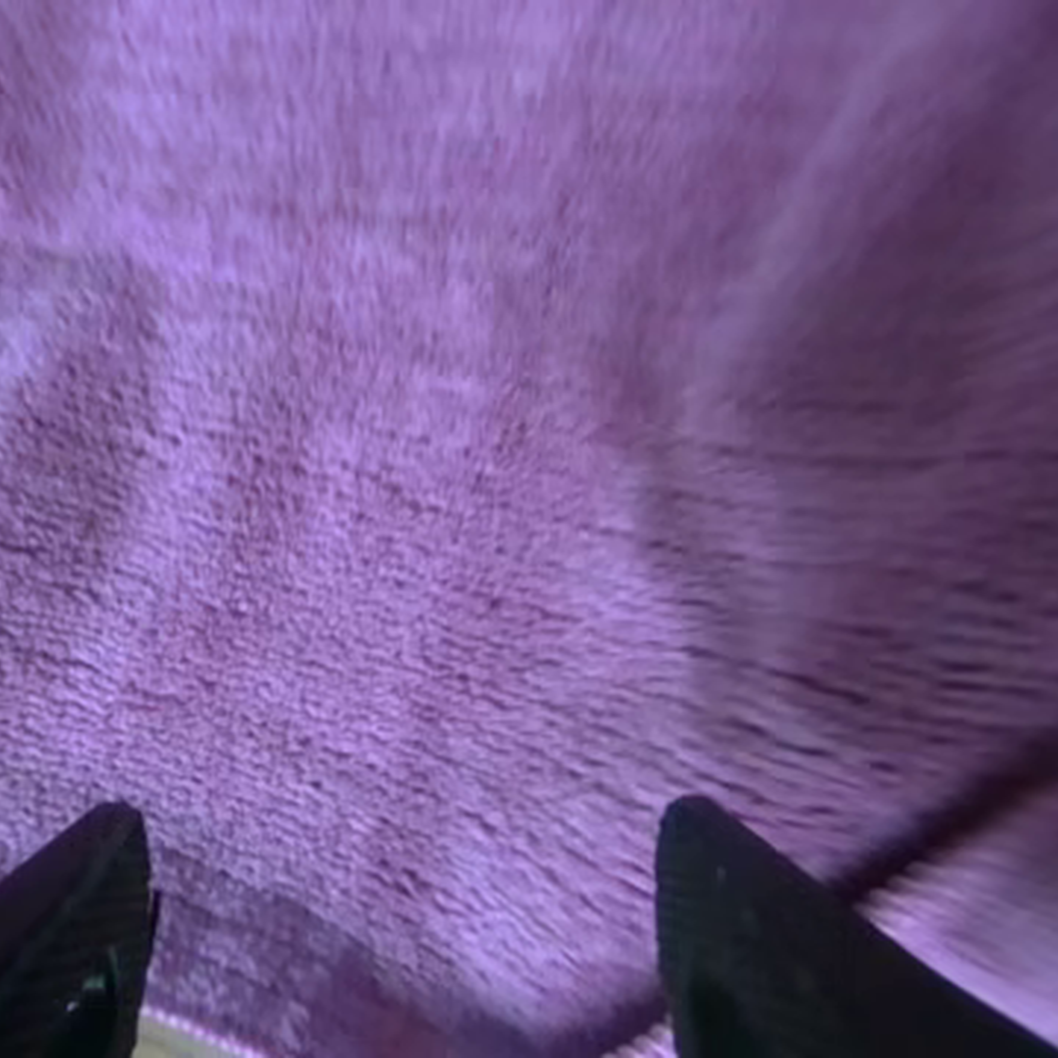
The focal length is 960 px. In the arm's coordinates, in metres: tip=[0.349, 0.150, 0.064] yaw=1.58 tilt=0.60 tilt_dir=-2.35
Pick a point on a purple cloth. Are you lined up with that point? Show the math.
Purple cloth: at (495, 427)
Going straight down, the gripper lands at: (577, 728)
Offset right in the image ≈ -0.015 m
Offset up in the image ≈ 0.050 m
Image right, in the arm's axes = (cos(yaw), sin(yaw)) = (cos(1.58), sin(1.58)) = (-0.009, 1.000)
Image up, in the arm's axes = (-sin(yaw), cos(yaw)) = (-1.000, -0.009)
Move = offset right * image right + offset up * image up = -0.015 * (-0.009, 1.000) + 0.050 * (-1.000, -0.009) = (-0.050, -0.015) m
Goal = tip + move = (0.349, 0.150) + (-0.050, -0.015) = (0.299, 0.135) m
Distance to move = sqrt((-0.050)^2 + (-0.015)^2) = 0.052 m
Lined up (within 0.02 m)? 0.052 >= 0.02, so no
